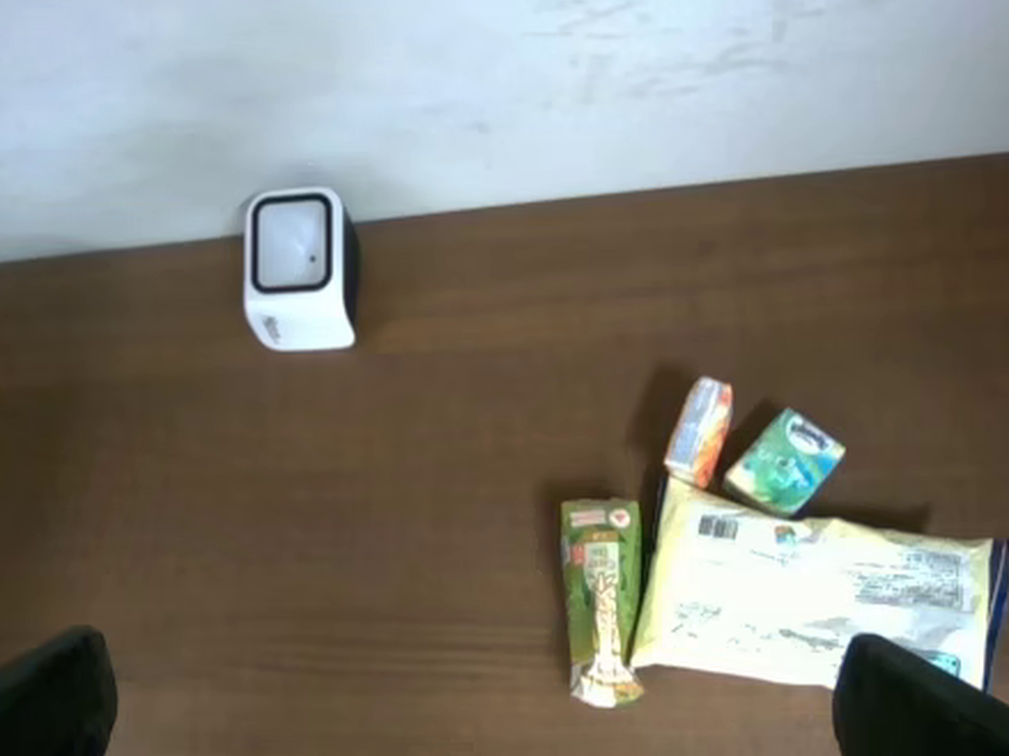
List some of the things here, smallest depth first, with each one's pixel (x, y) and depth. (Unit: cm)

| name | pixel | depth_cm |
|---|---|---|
| white plastic packet | [734, 589] | 49.3 |
| green packet | [601, 554] | 51.1 |
| small orange white box | [697, 437] | 53.5 |
| small teal box | [789, 463] | 54.1 |
| white square device | [299, 244] | 64.7 |

